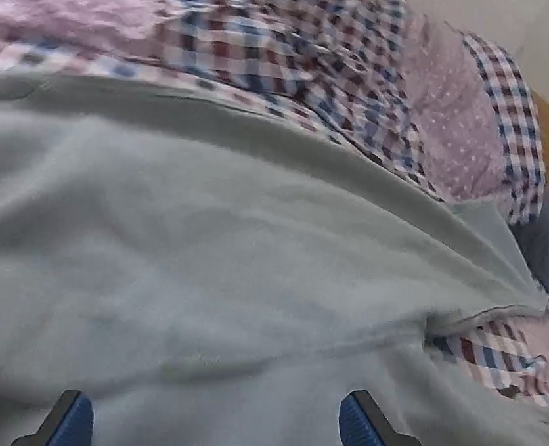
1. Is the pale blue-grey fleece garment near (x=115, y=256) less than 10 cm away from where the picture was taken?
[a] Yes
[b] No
b
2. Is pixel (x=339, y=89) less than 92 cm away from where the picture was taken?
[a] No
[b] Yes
b
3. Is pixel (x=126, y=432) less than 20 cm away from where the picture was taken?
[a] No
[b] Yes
b
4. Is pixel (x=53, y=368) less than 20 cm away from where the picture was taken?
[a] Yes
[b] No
a
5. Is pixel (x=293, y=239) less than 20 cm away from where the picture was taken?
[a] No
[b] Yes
a
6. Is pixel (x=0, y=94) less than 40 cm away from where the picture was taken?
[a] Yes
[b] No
a
